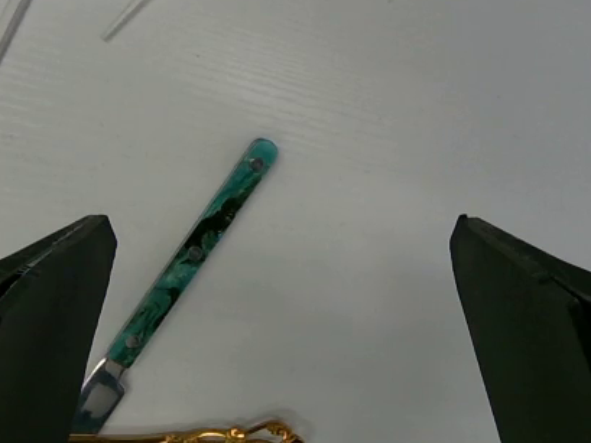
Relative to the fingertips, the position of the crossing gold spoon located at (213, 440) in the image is lower.
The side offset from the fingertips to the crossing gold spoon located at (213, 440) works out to 1 inch to the left.
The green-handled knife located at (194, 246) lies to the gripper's left.
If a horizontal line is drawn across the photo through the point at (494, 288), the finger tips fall above it.
